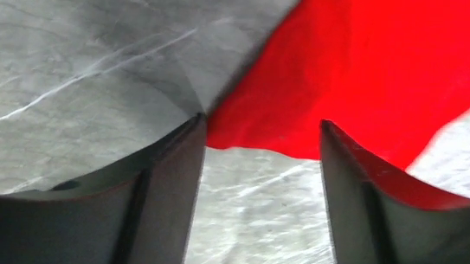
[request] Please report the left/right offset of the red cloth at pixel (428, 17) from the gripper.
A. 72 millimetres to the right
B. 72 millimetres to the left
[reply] A
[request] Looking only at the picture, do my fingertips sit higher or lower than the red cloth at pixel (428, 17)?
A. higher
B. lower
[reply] B
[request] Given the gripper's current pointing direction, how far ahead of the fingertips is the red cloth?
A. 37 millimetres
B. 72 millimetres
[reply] A
